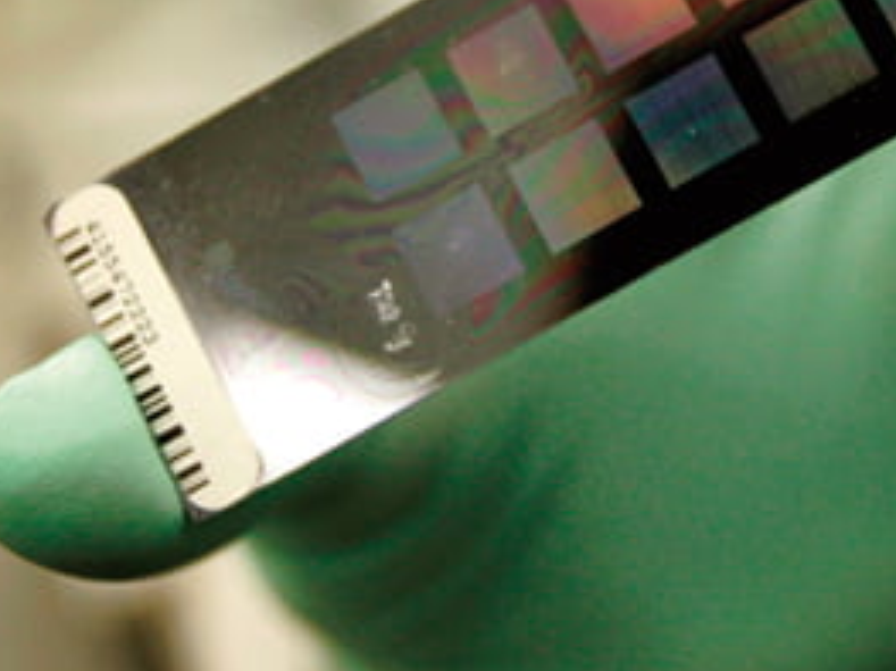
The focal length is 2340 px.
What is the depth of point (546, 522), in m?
0.193
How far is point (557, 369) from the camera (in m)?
0.187
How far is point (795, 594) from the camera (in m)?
0.203
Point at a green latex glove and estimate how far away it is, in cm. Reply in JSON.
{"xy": [826, 349], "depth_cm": 19.7}
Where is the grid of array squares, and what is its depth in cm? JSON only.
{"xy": [703, 86], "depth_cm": 15.3}
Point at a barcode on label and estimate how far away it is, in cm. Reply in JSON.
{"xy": [131, 355], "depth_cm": 15.3}
